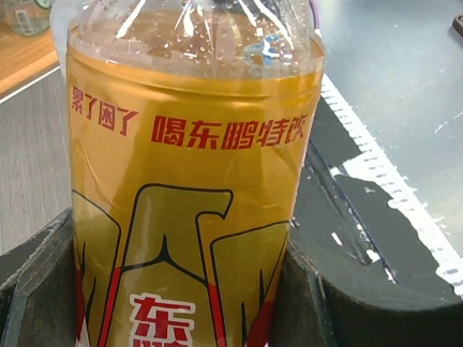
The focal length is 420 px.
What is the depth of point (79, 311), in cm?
6.5
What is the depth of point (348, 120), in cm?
47.7
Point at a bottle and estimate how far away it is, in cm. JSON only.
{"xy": [195, 54], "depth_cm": 7.8}
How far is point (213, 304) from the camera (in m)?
0.097
